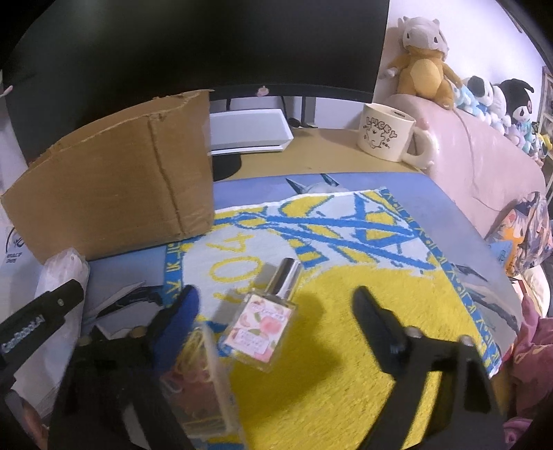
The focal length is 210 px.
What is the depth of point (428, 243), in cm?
17.7
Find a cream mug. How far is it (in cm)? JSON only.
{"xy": [386, 130], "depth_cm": 27.5}
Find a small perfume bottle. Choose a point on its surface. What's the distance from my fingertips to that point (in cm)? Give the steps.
Where the fingertips would meet: pixel (277, 289), depth ≈ 12.9 cm
Small perfume bottle: pixel (260, 325), depth ≈ 10.8 cm
Forward = object depth - fingertip depth = 10.8 - 12.9 = -2.1 cm
Right of the fingertips ≈ -0.9 cm
Down from the fingertips ≈ 1.5 cm
Straight-line distance = √(forward² + right² + down²) = √((-2.1)² + (-0.9)² + 1.5²) = 2.7 cm
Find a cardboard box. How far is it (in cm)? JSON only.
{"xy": [127, 181], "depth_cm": 11.2}
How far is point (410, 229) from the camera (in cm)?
19.1
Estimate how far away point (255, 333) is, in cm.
10.4
